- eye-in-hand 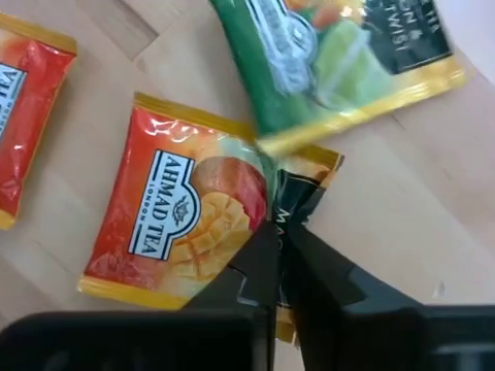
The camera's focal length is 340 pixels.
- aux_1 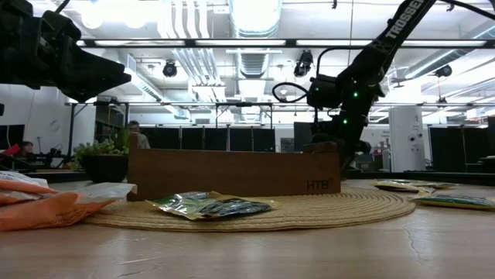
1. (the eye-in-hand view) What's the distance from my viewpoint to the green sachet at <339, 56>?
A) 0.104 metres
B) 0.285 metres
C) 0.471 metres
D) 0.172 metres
A)
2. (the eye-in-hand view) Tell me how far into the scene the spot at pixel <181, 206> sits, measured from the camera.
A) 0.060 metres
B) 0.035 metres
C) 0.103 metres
C)
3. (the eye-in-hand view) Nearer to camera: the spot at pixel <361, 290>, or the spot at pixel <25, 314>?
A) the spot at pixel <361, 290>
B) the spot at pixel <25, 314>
A)
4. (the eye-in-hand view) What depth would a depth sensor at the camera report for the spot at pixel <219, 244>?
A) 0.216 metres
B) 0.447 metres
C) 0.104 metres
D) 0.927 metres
C)
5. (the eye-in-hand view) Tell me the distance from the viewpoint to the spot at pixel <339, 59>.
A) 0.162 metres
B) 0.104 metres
B)
